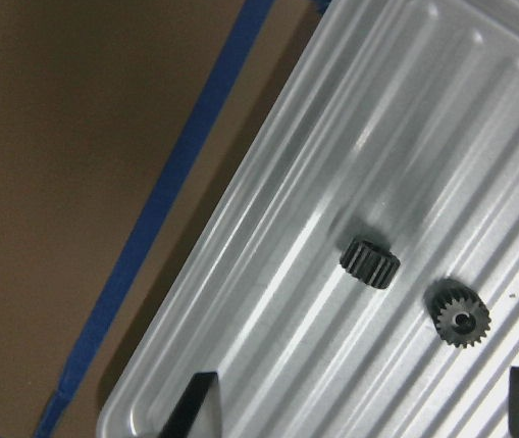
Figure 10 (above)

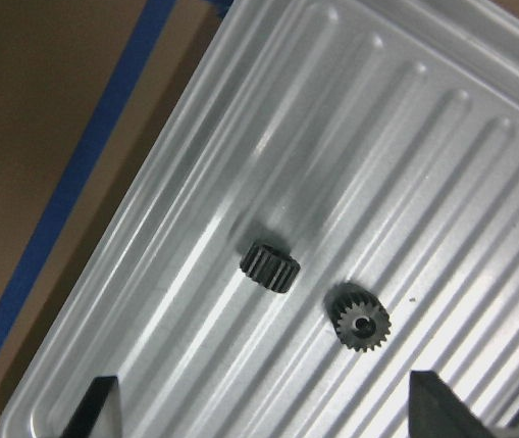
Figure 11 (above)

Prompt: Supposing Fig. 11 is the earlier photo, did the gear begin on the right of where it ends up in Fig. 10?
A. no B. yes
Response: A. no

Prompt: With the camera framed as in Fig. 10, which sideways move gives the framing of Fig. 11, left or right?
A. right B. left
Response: A. right

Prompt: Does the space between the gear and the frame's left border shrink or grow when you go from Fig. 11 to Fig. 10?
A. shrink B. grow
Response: B. grow

